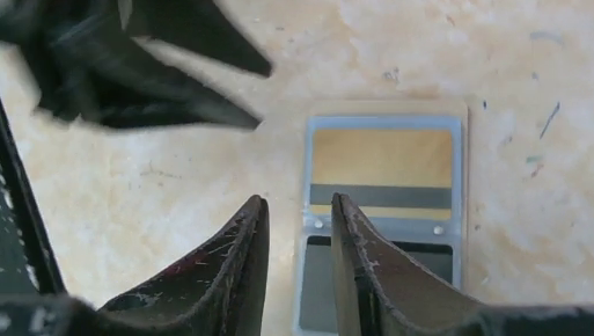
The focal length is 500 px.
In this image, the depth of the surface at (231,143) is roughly 34.6 centimetres.
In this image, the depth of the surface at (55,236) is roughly 36.6 centimetres.
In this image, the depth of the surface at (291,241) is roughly 32.3 centimetres.
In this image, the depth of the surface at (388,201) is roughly 30.5 centimetres.
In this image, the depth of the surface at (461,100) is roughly 31.1 centimetres.
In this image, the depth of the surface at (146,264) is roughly 34.5 centimetres.
